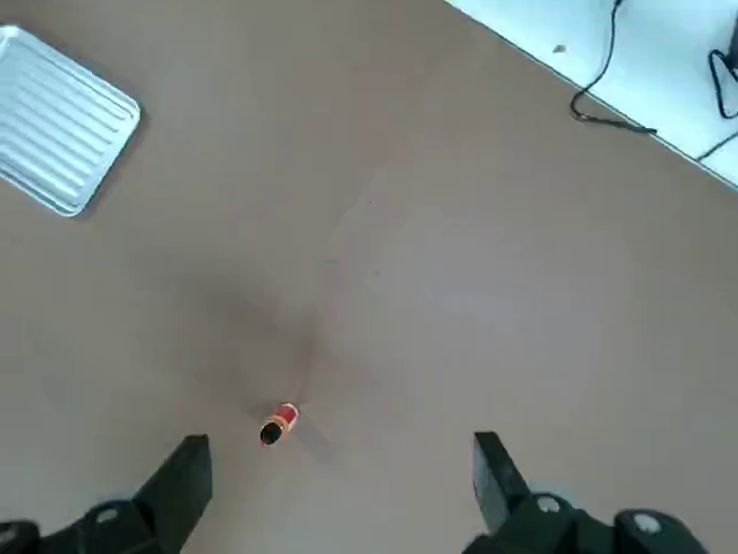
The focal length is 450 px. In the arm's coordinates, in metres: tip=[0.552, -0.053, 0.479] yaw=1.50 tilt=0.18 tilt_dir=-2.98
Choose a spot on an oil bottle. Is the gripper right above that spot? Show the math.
Oil bottle: at (278, 423)
Going straight down, the gripper lands at: (380, 337)
Gap right in the image ≈ -0.124 m
Gap up in the image ≈ -0.098 m
Image right, in the arm's axes = (cos(yaw), sin(yaw)) = (cos(1.50), sin(1.50)) = (0.071, 0.997)
Image up, in the arm's axes = (-sin(yaw), cos(yaw)) = (-0.997, 0.071)
Move = gap right × image right + gap up × image up = -0.124 × (0.071, 0.997) + (-0.098) × (-0.997, 0.071) = (0.089, -0.131) m
Target = tip + move = (0.552, -0.053) + (0.089, -0.131) = (0.641, -0.184) m
Distance to move = √(0.089² + (-0.131)²) = 0.158 m
Lined up (within 0.02 m)? 0.158 ≥ 0.02, so no
